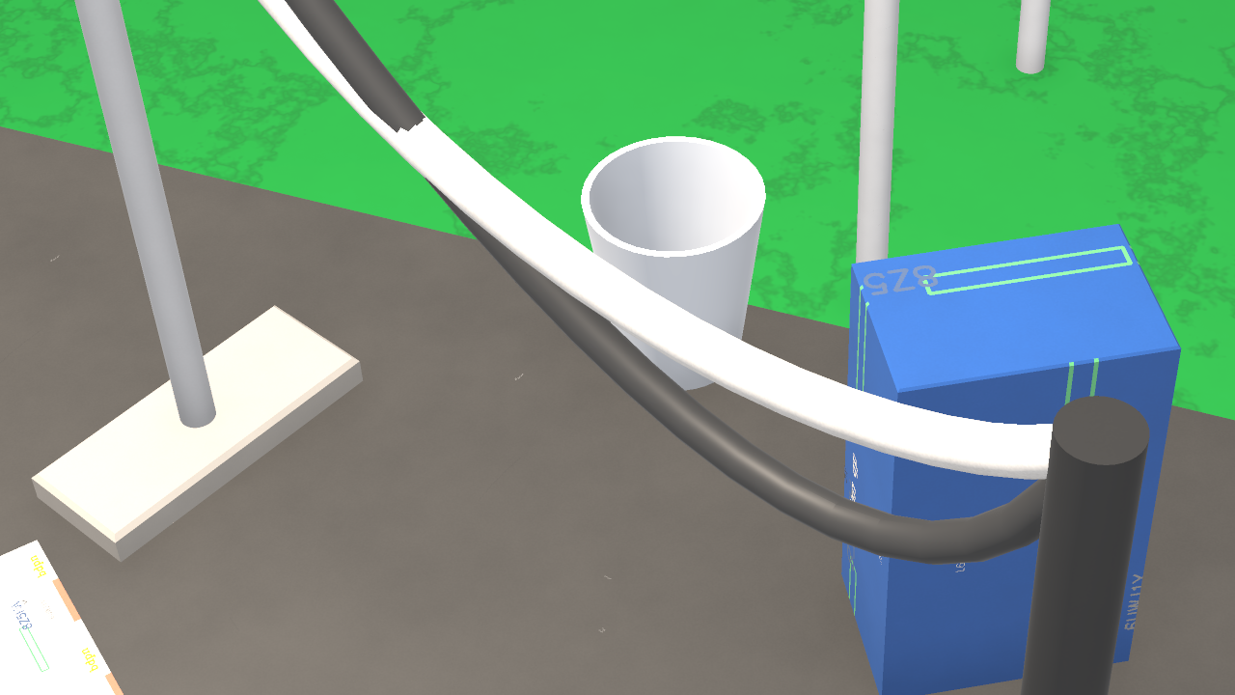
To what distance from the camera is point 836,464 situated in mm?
906

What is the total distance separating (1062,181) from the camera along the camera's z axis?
2238 millimetres

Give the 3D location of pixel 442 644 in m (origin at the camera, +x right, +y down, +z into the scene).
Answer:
(-0.063, 0.107, 0.852)

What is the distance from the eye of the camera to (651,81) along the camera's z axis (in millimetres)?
2377

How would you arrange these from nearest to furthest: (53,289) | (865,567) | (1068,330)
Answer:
(1068,330) → (865,567) → (53,289)

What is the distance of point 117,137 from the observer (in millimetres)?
814

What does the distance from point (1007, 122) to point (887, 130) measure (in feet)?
1.17

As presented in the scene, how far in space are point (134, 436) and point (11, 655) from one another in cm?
10.1

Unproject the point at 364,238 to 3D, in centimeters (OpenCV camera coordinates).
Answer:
(-10.8, -4.6, 101.2)

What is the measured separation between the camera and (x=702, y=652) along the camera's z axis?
844 mm

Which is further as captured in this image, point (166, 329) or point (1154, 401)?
point (166, 329)

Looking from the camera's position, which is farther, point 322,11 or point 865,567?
point 865,567

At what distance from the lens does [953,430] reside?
58.3 centimetres

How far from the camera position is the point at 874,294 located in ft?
2.45

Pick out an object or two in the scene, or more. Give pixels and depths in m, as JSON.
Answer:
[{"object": "cup", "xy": [679, 215], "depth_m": 0.942}]

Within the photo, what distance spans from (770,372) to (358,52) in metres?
0.16

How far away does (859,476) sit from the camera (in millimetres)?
801

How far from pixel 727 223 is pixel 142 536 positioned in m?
0.26
